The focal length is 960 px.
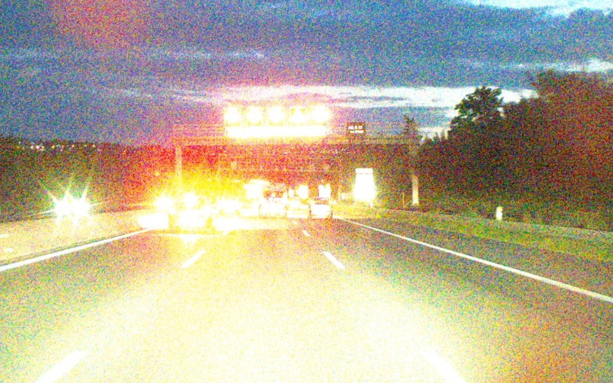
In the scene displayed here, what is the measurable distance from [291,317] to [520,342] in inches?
121

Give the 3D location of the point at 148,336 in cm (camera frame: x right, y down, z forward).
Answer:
(-172, 150, 1032)

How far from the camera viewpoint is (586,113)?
40728 millimetres

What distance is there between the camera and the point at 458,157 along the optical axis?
66.1 meters

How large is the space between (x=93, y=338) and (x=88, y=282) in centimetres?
666

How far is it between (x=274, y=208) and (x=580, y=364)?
190 ft

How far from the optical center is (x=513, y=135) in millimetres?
52214

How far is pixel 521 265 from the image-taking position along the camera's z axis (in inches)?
896

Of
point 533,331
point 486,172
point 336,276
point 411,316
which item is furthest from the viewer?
point 486,172

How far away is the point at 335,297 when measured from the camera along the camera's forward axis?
14620 millimetres

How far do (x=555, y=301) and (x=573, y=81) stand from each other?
37.0 meters

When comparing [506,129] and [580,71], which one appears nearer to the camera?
[580,71]

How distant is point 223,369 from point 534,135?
41488 mm

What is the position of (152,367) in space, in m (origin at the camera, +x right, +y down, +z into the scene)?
(-1.35, 1.48, 8.40)

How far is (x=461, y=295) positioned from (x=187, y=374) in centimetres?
782

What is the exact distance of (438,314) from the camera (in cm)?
1276

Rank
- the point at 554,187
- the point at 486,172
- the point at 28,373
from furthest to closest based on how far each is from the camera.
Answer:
the point at 486,172
the point at 554,187
the point at 28,373

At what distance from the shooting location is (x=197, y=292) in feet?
49.5

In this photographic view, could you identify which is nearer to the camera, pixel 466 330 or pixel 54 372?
pixel 54 372

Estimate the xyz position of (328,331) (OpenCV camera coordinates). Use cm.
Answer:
(26, 153, 1097)

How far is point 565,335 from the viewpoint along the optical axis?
10982mm

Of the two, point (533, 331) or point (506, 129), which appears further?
point (506, 129)

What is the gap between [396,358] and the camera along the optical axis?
9087mm
